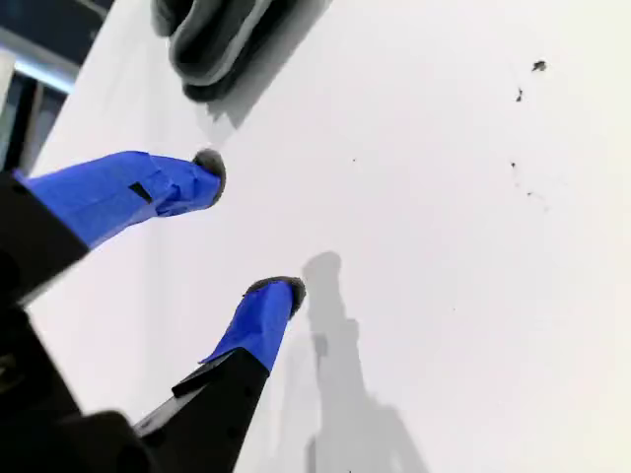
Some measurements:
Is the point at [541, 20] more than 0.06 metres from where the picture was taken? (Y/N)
Y.

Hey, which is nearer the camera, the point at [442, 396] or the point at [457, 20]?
point at [442, 396]

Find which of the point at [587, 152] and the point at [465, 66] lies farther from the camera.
point at [465, 66]

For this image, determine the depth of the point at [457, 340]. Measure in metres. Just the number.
0.129

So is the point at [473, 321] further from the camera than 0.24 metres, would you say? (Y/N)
N.

